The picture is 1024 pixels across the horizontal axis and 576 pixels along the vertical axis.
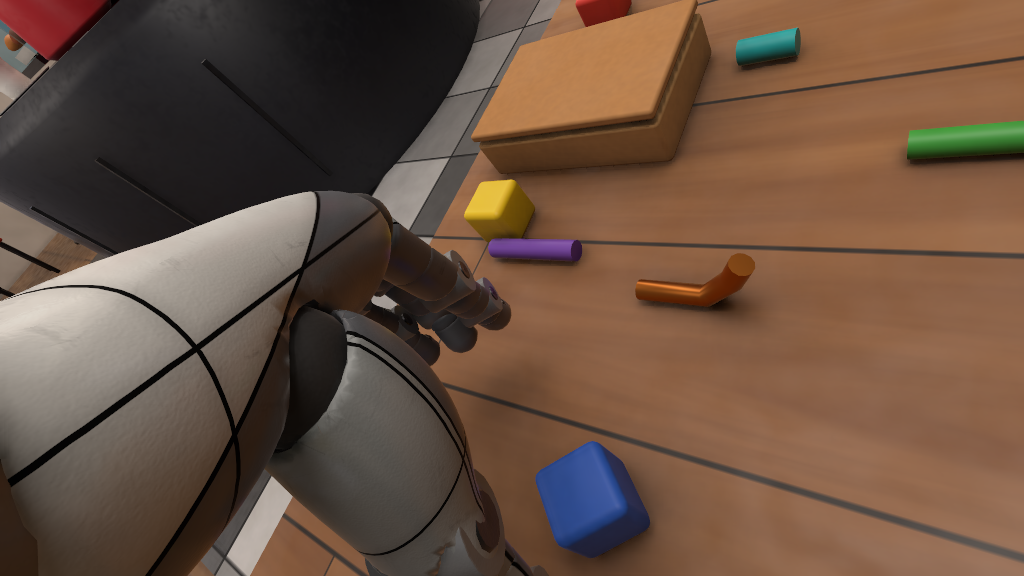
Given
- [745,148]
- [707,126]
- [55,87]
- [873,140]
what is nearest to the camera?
[873,140]

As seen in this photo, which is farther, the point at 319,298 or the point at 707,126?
the point at 707,126

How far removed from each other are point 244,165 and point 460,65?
105.5 centimetres

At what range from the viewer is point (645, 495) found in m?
0.202

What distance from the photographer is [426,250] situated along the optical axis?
0.158 metres

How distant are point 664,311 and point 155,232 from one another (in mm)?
2424

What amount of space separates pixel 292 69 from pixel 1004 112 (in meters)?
2.075

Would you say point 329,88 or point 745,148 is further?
point 329,88

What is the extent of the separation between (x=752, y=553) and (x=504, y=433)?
11.7 centimetres

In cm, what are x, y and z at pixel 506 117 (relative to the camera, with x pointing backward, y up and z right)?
(-33.2, 11.0, -0.4)

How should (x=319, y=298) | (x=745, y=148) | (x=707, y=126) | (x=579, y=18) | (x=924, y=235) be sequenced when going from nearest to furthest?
1. (x=319, y=298)
2. (x=924, y=235)
3. (x=745, y=148)
4. (x=707, y=126)
5. (x=579, y=18)

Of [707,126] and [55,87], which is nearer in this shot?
[707,126]

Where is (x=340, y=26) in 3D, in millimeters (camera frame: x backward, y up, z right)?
(-1932, 982, -644)

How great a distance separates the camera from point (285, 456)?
0.266 feet

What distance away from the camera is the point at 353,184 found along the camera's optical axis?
2.184m

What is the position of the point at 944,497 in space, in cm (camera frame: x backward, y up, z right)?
(-15.6, -6.4, 13.1)

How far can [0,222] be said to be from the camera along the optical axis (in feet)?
17.540

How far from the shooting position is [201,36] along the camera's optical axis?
5.556ft

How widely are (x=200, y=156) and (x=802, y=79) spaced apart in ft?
6.926

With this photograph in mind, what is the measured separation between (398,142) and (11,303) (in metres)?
2.287

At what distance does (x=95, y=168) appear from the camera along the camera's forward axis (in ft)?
6.066

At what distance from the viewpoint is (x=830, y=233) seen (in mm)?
219

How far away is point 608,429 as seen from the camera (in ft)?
0.737
